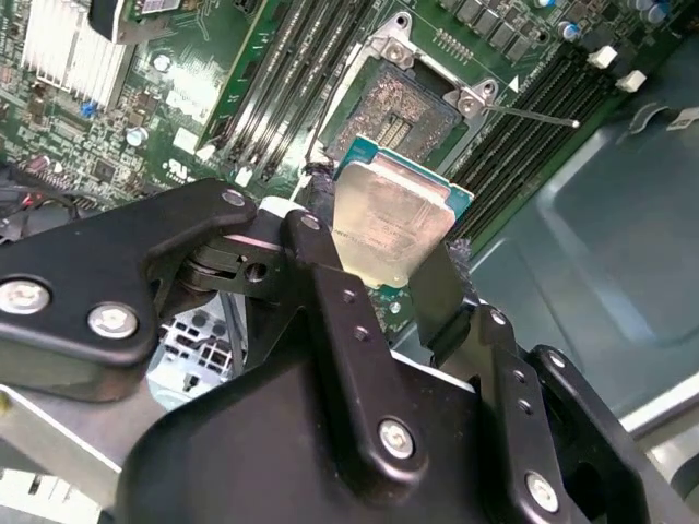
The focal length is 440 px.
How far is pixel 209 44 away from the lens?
0.22 metres

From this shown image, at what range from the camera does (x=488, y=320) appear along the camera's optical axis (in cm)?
11.7

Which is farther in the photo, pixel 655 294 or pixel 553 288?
pixel 553 288

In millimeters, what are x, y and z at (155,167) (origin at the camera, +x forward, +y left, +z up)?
(256, 114, 55)

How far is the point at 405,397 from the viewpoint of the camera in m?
0.07

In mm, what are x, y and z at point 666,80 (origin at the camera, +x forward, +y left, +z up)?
(206, -154, 87)

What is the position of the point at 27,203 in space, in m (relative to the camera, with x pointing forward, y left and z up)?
(0.262, 0.195, 0.034)

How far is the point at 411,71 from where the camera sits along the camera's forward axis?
0.713 ft

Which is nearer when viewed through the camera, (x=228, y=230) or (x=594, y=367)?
(x=228, y=230)

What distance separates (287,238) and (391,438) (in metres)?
0.06

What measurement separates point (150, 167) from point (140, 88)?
45 millimetres

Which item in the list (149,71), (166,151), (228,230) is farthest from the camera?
(166,151)

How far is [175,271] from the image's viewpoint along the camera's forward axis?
89 millimetres

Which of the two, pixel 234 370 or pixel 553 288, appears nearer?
pixel 553 288

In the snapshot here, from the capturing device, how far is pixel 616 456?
0.286 ft

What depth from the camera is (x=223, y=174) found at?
25.7cm

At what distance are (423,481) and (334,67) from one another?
20.3cm

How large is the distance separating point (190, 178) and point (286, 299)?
0.19 metres

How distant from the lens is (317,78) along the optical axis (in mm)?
222

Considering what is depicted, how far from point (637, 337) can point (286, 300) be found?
0.13 m

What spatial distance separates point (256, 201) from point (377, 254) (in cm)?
13.3

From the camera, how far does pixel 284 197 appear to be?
0.26 m

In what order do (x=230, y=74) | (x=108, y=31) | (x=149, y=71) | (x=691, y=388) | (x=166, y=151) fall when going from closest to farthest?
(x=691, y=388) → (x=108, y=31) → (x=230, y=74) → (x=149, y=71) → (x=166, y=151)
